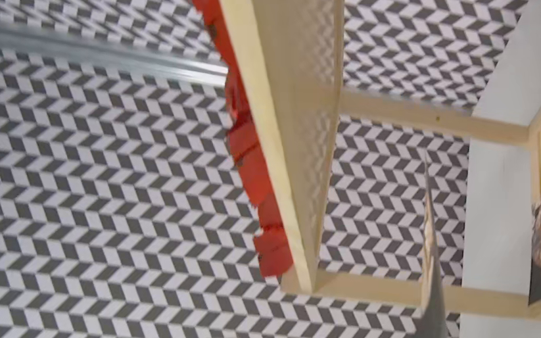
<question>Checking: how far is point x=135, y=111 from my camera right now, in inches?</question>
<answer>34.0in</answer>
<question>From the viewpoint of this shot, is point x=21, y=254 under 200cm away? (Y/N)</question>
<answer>Y</answer>
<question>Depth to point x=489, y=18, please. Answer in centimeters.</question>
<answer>58.0cm</answer>
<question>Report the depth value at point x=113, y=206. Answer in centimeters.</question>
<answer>80.8cm</answer>
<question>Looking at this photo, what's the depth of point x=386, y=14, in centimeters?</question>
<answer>63.8cm</answer>
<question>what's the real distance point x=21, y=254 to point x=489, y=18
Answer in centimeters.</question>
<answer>76.2cm</answer>
